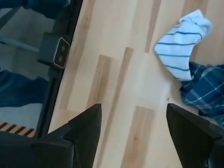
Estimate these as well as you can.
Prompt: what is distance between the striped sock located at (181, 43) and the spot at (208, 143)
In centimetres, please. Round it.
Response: 21 cm

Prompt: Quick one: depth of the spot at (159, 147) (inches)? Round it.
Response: 11 in

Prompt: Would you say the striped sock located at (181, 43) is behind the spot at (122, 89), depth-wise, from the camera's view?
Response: no

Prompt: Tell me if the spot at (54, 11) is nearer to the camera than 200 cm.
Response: yes

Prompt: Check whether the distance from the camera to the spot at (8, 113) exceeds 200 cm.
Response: no

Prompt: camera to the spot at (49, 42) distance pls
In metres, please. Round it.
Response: 0.23 m

